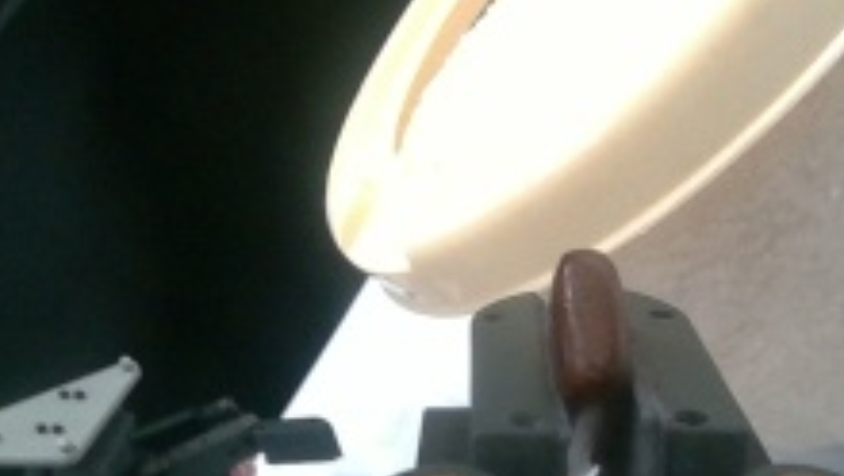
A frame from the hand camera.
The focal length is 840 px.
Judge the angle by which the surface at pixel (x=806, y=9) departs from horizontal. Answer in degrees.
77 degrees
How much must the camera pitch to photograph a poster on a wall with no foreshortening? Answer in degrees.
21 degrees
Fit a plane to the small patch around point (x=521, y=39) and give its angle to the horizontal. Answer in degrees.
9 degrees
